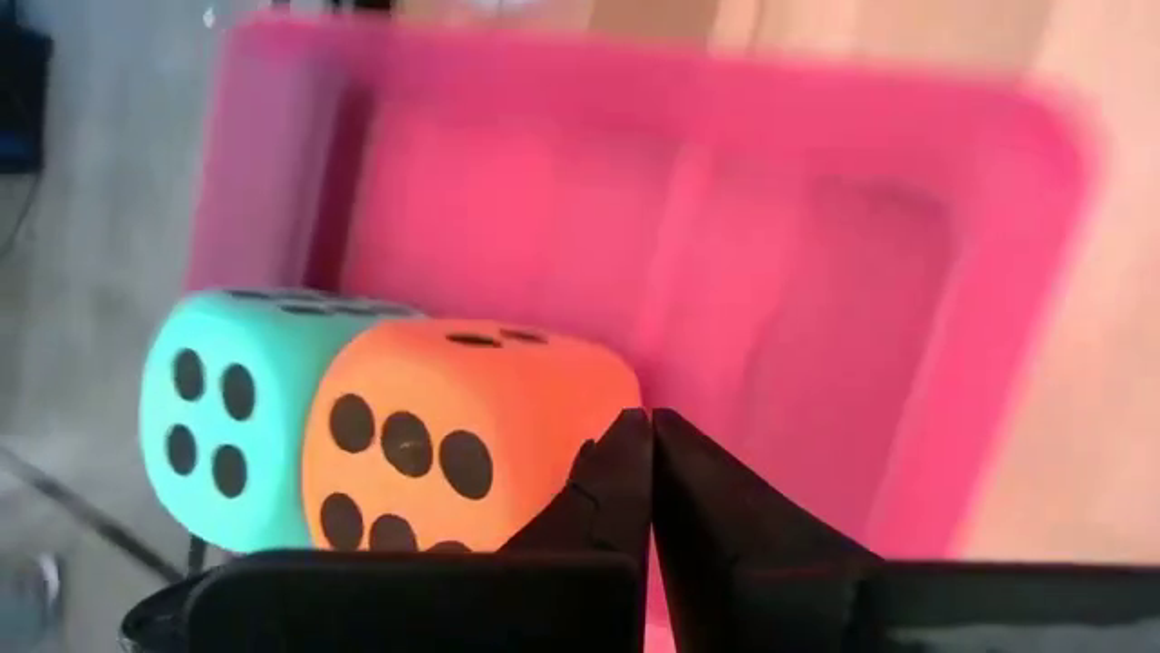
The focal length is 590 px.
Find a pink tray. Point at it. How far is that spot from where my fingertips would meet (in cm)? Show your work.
Where the fingertips would meet: at (639, 435), depth ≈ 11.0 cm
Pink tray: at (791, 225), depth ≈ 18.6 cm
Forward = object depth − fingertip depth = 18.6 − 11.0 = 7.6 cm
Right of the fingertips ≈ 5.5 cm
Down from the fingertips ≈ -5.3 cm
Total distance = √(forward² + right² + down²) = √(7.6² + 5.5² + (-5.3)²) = 10.8 cm
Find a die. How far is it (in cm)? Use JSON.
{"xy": [461, 407], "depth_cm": 13.9}
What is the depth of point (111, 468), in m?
1.807
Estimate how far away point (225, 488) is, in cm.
18.2
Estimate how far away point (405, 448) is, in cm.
14.6
